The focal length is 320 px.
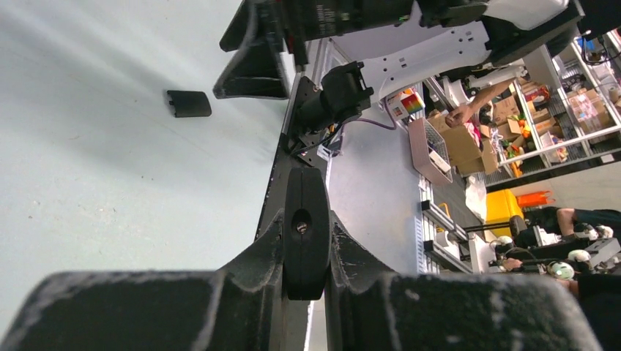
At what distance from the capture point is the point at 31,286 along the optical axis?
0.880 feet

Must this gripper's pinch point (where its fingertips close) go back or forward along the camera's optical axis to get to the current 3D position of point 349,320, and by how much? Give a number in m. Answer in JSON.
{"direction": "back", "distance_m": 0.096}

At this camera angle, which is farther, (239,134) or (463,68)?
(463,68)

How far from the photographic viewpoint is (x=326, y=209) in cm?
9.7

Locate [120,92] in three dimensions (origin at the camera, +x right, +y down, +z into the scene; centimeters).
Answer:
(-23.2, -10.1, 37.7)

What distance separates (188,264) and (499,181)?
14.695 feet

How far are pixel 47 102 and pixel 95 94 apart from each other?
4.7 cm

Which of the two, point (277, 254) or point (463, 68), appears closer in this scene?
point (277, 254)

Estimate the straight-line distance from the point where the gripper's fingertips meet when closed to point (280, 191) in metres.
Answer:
0.371

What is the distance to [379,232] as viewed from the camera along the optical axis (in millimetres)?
691

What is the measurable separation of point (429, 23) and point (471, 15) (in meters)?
0.040

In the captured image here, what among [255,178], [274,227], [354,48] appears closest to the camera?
[274,227]

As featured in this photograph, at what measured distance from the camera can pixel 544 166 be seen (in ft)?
12.224

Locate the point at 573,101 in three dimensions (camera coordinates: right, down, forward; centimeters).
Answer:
(292.6, -83.9, 349.7)

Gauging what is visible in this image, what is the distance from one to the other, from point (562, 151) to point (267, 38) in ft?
14.496

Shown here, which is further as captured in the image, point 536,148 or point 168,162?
point 536,148

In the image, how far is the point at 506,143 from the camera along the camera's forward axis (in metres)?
3.862

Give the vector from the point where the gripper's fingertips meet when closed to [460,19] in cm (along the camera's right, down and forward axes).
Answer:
(14.3, -17.0, 15.2)

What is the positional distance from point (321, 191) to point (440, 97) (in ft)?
4.734

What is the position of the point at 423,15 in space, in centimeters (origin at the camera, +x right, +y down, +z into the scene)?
(10.6, -15.4, 30.1)

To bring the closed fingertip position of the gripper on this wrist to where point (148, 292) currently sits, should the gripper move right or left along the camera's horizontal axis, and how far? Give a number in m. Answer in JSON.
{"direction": "left", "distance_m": 0.016}

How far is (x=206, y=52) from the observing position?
1.624 ft

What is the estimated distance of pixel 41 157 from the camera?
30.1cm

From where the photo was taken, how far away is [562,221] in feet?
6.714

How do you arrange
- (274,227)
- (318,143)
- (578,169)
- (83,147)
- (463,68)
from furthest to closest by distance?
(578,169)
(463,68)
(318,143)
(83,147)
(274,227)

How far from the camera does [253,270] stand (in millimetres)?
77

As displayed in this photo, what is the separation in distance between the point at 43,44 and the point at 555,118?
4629 mm
